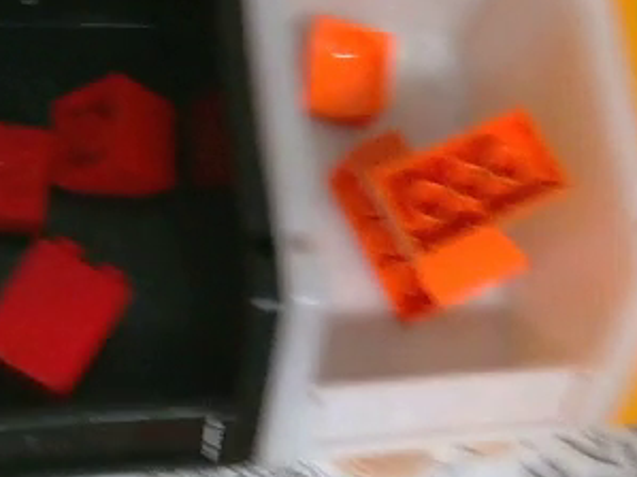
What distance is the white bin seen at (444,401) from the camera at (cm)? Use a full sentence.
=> The camera sees the white bin seen at (444,401) at a depth of 26.4 cm.
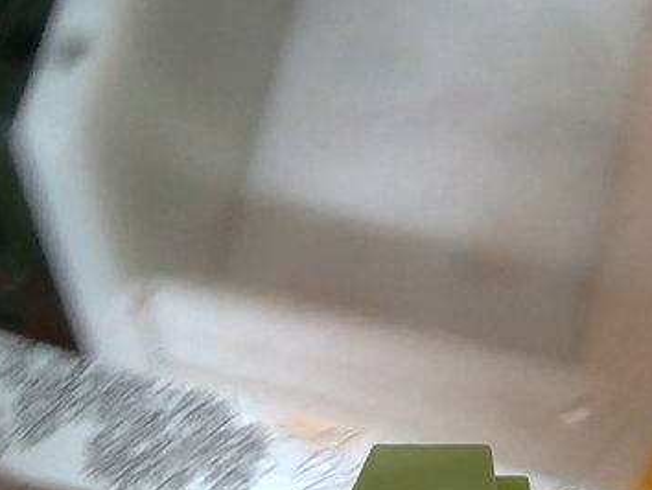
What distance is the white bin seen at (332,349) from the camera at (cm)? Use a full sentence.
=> The camera sees the white bin seen at (332,349) at a depth of 15.0 cm.
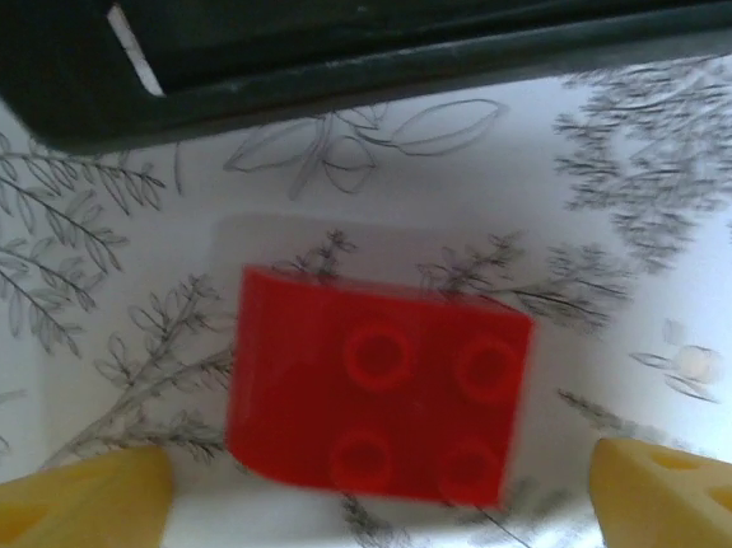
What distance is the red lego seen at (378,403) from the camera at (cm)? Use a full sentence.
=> The camera sees the red lego seen at (378,403) at a depth of 7.4 cm.
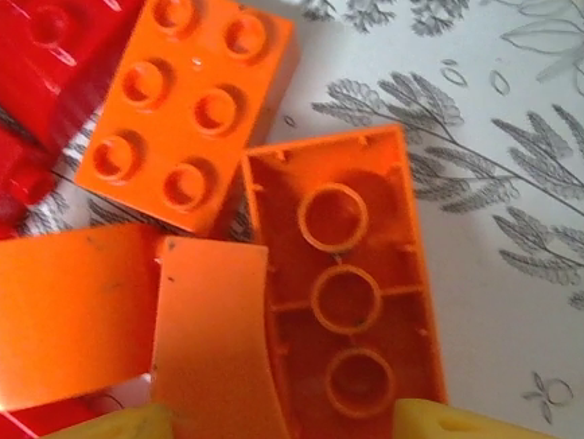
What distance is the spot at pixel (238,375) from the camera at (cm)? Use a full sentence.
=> The camera sees the spot at pixel (238,375) at a depth of 9.1 cm.
